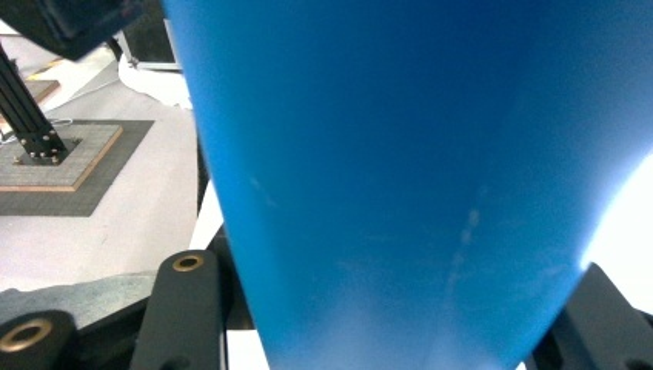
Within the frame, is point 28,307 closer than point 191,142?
Yes

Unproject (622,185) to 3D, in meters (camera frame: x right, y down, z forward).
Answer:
(0.039, 0.000, 0.044)

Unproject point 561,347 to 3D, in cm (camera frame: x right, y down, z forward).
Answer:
(4.5, 3.1, 6.3)

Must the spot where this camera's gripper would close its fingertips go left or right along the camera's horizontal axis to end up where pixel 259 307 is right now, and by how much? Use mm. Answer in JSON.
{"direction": "left", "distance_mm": 22}

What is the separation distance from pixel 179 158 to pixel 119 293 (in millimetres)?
1083

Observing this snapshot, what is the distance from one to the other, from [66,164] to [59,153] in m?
0.070

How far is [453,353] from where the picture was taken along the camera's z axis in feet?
0.214

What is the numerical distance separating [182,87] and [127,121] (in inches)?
11.52

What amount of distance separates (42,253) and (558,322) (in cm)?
130.5

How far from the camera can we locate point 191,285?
6.9 centimetres

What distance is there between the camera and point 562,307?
0.209ft

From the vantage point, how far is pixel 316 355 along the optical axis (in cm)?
6.8

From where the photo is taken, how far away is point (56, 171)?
1.220 meters

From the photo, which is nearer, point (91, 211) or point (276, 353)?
point (276, 353)

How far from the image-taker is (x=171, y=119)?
1.541 metres

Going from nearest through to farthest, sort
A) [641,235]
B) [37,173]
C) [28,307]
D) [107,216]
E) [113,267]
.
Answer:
[641,235] < [28,307] < [113,267] < [107,216] < [37,173]

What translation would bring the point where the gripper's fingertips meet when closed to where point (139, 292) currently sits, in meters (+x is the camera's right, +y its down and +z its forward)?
(-0.204, 0.106, 0.236)

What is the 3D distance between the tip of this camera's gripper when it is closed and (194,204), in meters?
1.149

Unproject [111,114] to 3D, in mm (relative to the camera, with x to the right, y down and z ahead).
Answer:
(-1001, -326, 1553)

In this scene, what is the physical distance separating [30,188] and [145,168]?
37.4 cm

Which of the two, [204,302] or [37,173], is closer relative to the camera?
[204,302]

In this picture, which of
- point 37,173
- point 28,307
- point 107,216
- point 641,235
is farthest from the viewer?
point 37,173

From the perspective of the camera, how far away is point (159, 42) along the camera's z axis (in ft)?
5.059

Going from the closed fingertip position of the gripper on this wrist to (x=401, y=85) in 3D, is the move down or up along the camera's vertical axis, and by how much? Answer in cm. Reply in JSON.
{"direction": "up", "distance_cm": 1.7}

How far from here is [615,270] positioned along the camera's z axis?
0.245 metres

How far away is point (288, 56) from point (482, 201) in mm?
30

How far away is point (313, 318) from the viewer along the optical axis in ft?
0.199
